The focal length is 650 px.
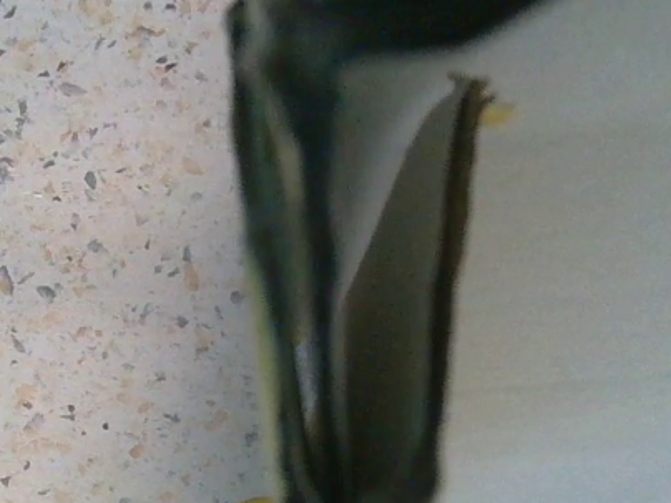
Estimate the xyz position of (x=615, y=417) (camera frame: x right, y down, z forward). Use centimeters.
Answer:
(6.2, 3.7, 14.4)

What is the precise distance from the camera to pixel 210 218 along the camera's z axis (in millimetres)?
137

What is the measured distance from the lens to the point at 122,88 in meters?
0.135

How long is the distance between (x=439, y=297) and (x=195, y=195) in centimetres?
5.7

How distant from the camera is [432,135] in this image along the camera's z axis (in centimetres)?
14.5

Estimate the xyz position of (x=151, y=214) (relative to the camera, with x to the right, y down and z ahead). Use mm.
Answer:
(-39, -8, 136)

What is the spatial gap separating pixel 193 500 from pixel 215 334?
3.8 centimetres

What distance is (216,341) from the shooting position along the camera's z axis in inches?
5.40

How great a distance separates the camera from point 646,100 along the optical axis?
0.145 meters

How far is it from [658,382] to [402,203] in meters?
0.069

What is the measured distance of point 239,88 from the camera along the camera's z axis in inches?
5.39

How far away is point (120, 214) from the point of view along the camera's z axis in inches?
5.35

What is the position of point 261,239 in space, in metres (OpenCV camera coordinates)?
(-0.016, -0.002, 0.137)

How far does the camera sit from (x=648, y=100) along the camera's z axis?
14.5 cm

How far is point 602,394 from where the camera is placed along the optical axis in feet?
0.473

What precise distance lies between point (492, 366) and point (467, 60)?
0.217 feet

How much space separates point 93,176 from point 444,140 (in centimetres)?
7.6
